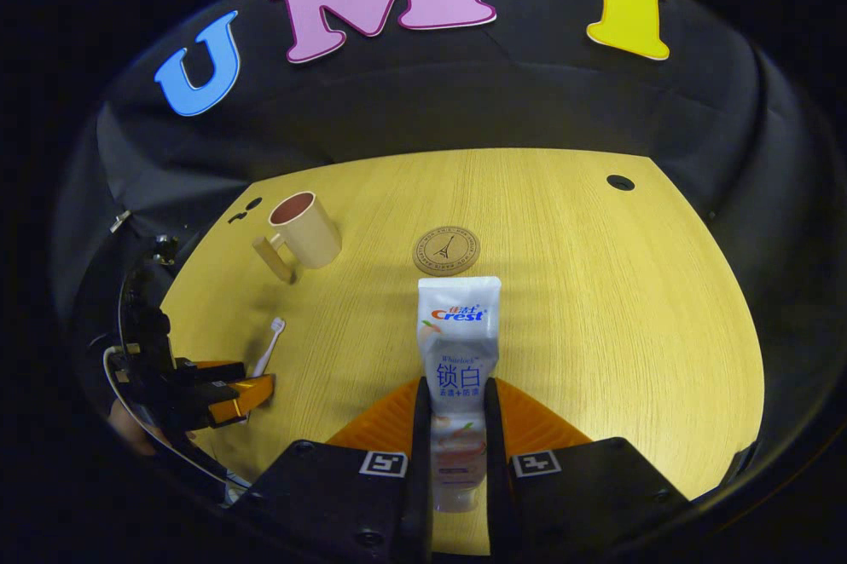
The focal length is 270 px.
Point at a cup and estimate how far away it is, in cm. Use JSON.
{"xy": [300, 221], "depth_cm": 31.4}
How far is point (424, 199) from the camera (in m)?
0.46
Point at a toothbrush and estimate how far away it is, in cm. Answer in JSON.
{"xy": [277, 322], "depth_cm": 30.6}
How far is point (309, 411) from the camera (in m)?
0.23
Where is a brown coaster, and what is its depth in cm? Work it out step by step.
Pixel: (448, 247)
Edge pixels: (414, 250), (478, 250)
Size in the image = 478 - 414 = 64 px
True size ≈ 8.9 cm
Depth = focal length · true size / size in the image = 270 · 8.9 / 64 = 37.5 cm
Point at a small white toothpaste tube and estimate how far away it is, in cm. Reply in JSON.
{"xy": [459, 301], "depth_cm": 12.6}
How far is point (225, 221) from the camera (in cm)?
54.9
